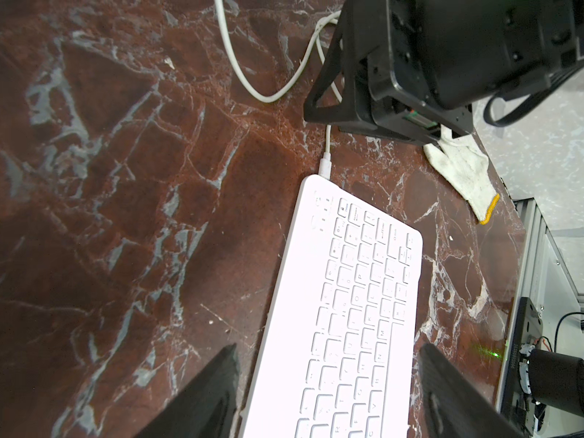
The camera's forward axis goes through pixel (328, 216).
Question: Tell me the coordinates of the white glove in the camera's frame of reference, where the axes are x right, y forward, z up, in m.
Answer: (0.179, 0.332, 0.071)

